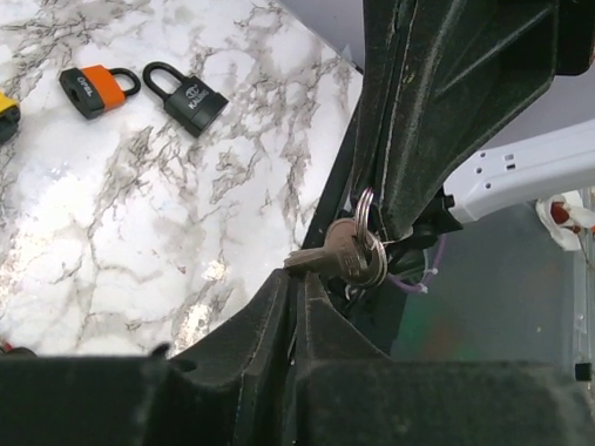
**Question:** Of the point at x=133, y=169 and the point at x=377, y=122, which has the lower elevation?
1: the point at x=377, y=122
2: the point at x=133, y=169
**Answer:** 2

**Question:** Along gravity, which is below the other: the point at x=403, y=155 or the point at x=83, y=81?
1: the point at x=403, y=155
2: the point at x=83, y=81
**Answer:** 2

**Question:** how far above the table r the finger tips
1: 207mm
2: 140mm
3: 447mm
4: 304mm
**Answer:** 4

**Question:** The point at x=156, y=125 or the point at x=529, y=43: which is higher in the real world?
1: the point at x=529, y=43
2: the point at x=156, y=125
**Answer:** 1

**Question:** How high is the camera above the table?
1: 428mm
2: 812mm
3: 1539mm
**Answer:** 1

